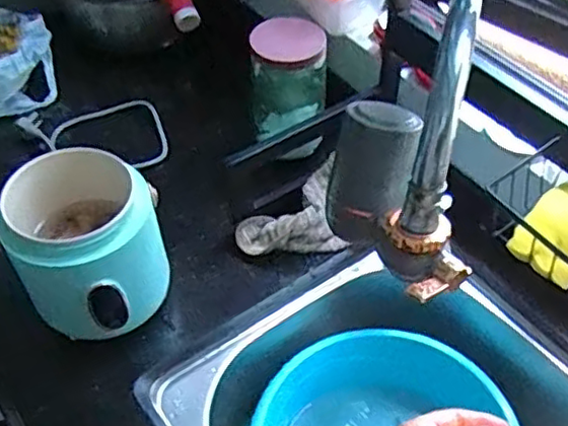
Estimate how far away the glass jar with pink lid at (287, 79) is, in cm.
83.5
